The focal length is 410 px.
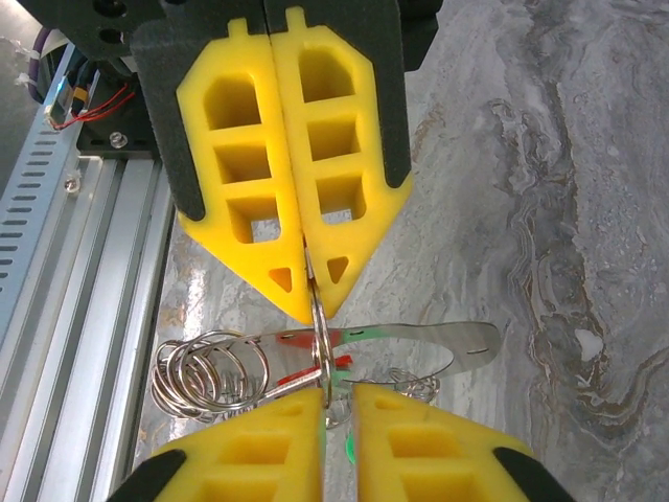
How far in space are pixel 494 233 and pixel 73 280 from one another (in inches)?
12.16

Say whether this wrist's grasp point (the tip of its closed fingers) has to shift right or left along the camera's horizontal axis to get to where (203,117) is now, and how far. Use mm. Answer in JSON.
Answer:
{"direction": "left", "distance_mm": 27}

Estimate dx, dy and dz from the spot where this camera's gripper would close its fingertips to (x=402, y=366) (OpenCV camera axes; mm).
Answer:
(42, 39, 171)

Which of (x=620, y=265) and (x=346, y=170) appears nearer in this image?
(x=346, y=170)

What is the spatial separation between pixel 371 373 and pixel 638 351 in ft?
0.594

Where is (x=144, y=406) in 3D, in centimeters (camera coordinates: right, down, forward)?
(-11.8, 9.6, 25.0)

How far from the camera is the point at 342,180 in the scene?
8.9cm

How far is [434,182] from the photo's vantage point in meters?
0.329

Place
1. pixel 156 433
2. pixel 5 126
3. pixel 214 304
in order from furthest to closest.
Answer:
pixel 5 126 → pixel 214 304 → pixel 156 433

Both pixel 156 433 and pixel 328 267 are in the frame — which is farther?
pixel 156 433

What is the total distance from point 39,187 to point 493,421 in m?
0.373

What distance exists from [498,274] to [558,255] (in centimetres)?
5.1

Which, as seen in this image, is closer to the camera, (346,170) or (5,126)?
(346,170)

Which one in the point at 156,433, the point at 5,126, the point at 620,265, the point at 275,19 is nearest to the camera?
the point at 275,19

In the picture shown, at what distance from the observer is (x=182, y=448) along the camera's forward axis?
6.6cm

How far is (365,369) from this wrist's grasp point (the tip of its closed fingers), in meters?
0.175

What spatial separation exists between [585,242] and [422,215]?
4.91 inches

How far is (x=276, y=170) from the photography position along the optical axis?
8.5 centimetres

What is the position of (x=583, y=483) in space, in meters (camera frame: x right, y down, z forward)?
(0.145, 0.136, 0.237)

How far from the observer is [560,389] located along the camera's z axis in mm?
260

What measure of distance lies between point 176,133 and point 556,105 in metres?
0.388

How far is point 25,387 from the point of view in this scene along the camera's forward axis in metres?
0.254

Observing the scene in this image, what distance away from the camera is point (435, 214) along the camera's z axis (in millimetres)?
316

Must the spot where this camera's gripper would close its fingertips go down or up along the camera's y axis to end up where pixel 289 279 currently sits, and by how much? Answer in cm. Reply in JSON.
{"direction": "up", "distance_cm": 2.9}

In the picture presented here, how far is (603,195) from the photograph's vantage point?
32.7cm

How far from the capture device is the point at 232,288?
0.935 ft

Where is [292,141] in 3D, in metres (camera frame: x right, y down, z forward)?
(-0.009, -0.022, 0.083)
